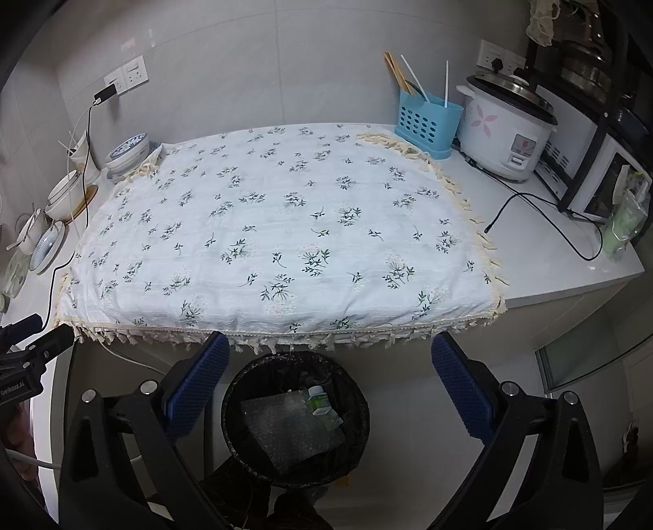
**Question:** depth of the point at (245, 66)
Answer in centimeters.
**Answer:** Relative to the camera, the point at (245, 66) sits at a depth of 45 cm.

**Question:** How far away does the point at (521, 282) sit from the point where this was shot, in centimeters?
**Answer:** The distance between the lens and the point at (521, 282) is 32 cm.

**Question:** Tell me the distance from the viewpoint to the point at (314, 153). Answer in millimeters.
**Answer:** Relative to the camera, the point at (314, 153) sits at a depth of 510 mm.

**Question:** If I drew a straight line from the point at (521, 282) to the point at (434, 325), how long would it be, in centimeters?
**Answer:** Taking depth into account, the point at (521, 282) and the point at (434, 325) are 17 cm apart.

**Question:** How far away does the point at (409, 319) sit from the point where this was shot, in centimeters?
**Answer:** The point at (409, 319) has a depth from the camera of 31 cm.

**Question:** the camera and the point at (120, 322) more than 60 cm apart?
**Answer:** no

